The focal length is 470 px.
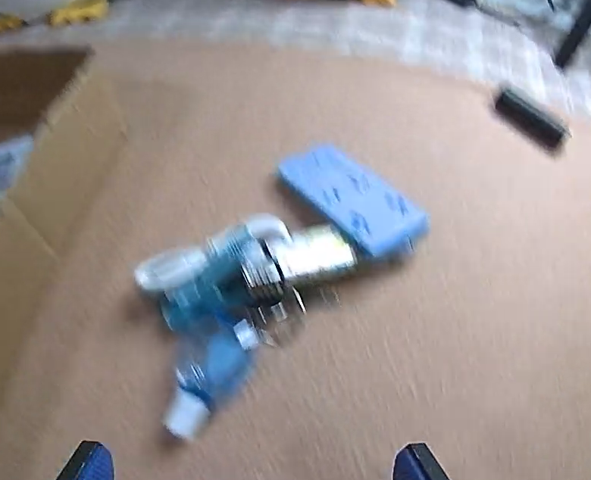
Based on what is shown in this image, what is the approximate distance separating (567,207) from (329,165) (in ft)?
0.47

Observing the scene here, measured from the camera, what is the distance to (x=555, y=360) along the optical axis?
19.6 centimetres

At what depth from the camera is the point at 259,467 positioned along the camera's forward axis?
0.18 m

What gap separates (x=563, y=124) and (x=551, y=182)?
0.140ft

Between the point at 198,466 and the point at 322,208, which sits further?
the point at 322,208

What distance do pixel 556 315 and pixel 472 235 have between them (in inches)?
2.37

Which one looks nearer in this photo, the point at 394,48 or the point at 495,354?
the point at 495,354

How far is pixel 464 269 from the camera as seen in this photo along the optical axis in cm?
22.2

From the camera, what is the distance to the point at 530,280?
0.22m

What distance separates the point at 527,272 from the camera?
221 millimetres

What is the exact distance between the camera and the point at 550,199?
0.25 metres

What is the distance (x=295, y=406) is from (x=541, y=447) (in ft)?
0.38

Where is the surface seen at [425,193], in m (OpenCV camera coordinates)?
(0.070, -0.027, 0.247)

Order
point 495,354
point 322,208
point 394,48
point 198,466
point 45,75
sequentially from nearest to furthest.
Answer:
point 198,466
point 495,354
point 322,208
point 45,75
point 394,48

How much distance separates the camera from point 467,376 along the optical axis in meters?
0.19

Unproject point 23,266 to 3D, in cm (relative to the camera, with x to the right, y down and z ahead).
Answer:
(-12.8, 0.8, 19.5)

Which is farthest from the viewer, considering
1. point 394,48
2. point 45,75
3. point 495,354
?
point 394,48

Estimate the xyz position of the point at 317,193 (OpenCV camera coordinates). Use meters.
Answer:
(0.011, -0.023, 0.233)

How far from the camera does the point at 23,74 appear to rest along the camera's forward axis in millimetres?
256

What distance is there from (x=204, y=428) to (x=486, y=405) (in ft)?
0.41

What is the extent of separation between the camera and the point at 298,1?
36.0 cm

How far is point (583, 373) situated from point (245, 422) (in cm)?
16.6

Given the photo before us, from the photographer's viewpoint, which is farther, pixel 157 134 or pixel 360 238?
pixel 157 134
